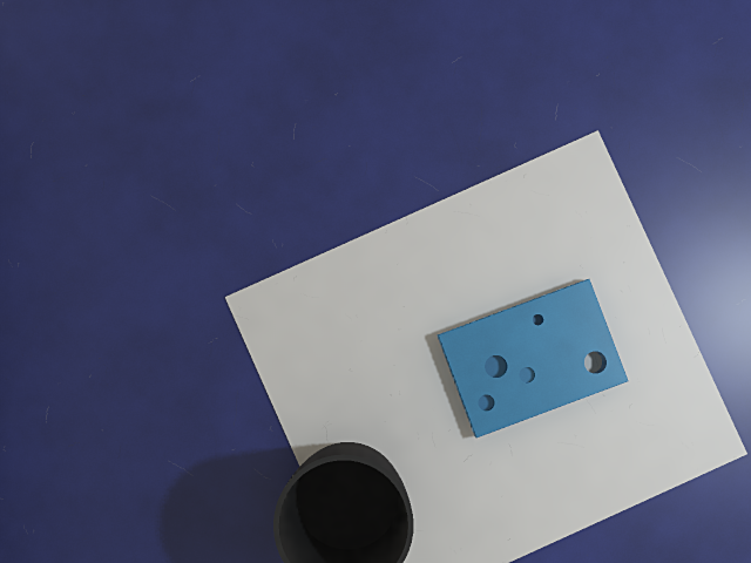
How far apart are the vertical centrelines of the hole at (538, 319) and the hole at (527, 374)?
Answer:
3.7 centimetres
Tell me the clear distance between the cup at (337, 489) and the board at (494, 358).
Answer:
5.6 centimetres
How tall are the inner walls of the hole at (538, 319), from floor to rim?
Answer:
0.8 centimetres
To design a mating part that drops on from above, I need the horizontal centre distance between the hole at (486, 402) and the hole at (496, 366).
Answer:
2.5 centimetres
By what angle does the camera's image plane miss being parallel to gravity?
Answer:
87°
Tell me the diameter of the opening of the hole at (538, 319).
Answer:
0.7 centimetres
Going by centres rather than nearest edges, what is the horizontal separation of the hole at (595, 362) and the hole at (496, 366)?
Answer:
6.5 centimetres
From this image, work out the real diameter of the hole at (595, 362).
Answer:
1.5 centimetres
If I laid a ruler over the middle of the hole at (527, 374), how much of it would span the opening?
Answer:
1.0 centimetres
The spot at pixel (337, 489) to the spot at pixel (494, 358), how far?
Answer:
13.6 centimetres
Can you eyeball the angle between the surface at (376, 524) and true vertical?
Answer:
90°
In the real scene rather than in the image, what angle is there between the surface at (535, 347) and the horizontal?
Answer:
0°
